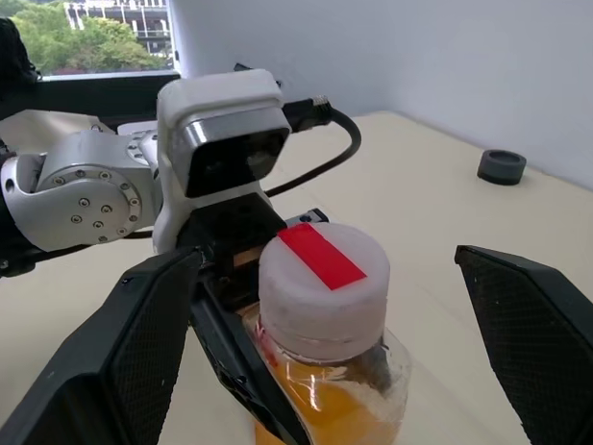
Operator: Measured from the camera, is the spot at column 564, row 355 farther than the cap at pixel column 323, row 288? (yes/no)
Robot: no
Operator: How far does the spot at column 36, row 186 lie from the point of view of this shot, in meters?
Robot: 0.192 meters
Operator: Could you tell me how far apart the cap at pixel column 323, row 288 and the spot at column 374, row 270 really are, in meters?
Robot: 0.016 meters
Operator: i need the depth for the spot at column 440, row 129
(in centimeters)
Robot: 76.1 centimeters
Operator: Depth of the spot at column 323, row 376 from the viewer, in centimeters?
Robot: 11.2 centimeters
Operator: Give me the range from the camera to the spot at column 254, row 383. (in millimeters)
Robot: 118 millimeters
